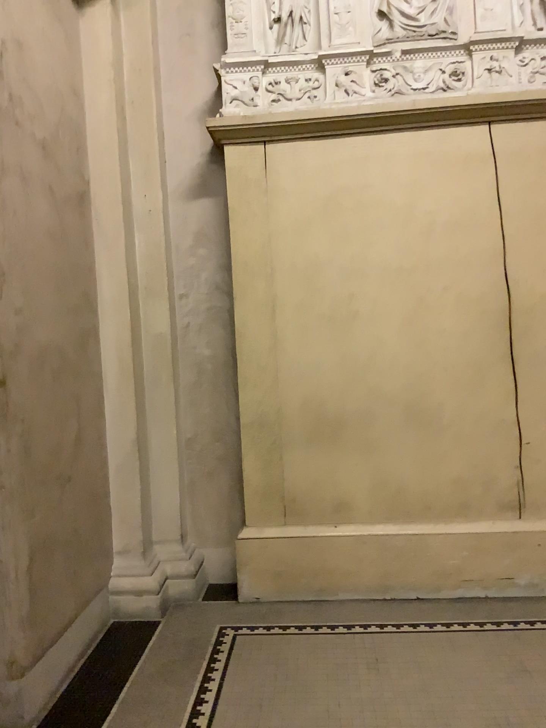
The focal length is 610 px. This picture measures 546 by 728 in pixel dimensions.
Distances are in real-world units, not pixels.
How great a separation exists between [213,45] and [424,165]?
4.89 feet

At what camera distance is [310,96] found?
11.0ft

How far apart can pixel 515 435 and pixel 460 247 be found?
1.06 metres

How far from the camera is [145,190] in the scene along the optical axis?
345 cm

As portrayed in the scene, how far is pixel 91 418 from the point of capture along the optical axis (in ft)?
10.1

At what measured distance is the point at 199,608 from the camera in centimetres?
327

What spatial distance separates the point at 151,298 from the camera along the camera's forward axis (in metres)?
3.47

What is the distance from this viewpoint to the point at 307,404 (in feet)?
11.1

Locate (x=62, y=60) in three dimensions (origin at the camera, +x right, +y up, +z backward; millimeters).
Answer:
(-1018, 1441, -2947)

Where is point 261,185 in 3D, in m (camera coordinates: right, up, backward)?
(-0.06, 0.95, -3.35)

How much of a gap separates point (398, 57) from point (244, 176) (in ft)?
3.50

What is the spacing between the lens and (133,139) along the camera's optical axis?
3408 mm

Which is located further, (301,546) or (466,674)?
(301,546)

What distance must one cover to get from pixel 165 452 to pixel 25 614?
130 centimetres

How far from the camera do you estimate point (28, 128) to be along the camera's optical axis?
2.55 metres

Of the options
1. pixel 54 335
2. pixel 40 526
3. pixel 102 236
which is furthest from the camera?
pixel 102 236

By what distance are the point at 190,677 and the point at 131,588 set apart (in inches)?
30.4

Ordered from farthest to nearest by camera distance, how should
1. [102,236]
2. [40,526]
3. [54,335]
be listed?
[102,236] > [54,335] > [40,526]

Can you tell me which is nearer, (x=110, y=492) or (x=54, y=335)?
(x=54, y=335)

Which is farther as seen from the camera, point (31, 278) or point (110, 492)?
point (110, 492)

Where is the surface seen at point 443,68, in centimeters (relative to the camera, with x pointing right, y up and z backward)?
(93, 156, -328)

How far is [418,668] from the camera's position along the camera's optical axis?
2590 mm

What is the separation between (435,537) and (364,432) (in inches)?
26.8
